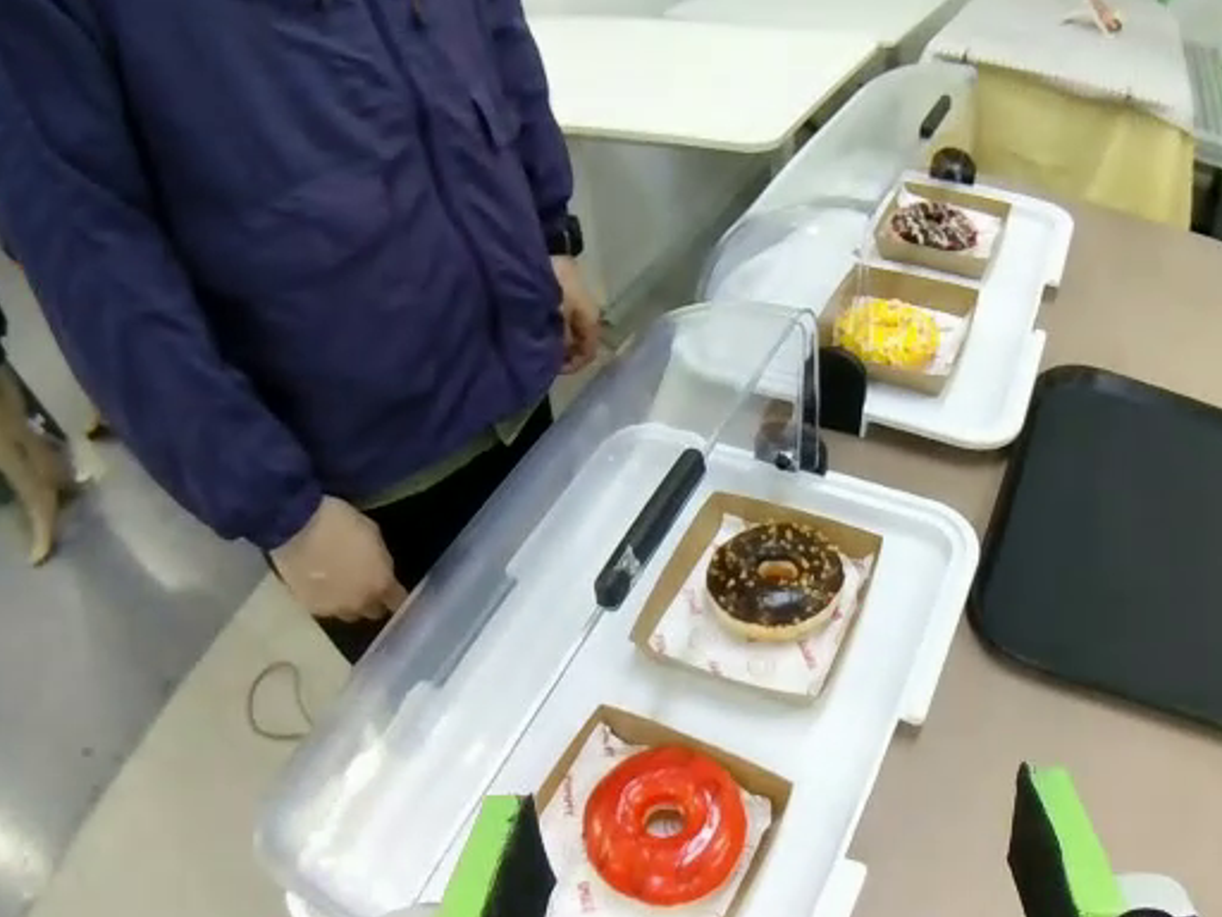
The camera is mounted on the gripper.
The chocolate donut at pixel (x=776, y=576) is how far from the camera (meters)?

0.581 meters

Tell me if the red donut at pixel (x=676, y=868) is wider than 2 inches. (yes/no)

Yes

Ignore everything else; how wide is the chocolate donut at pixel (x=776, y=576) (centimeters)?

9.1 centimeters

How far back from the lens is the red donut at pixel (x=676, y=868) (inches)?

17.3 inches

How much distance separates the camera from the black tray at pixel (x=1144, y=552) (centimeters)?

61.4 centimeters

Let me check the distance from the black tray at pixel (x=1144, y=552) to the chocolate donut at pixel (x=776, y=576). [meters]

0.294 meters

